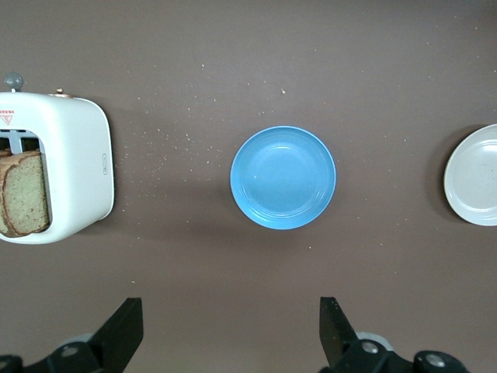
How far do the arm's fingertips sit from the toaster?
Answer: approx. 39.9cm
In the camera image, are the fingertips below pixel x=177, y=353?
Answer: no
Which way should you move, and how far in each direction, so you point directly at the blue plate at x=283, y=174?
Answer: 7.2cm to the right; 5.5cm up
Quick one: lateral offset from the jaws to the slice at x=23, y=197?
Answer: 29.2cm to the left
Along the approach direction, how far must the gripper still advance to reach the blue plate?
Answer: approx. 42.4cm
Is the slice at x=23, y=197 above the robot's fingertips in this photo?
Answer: yes
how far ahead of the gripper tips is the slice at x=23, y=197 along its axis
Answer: approx. 23.4cm
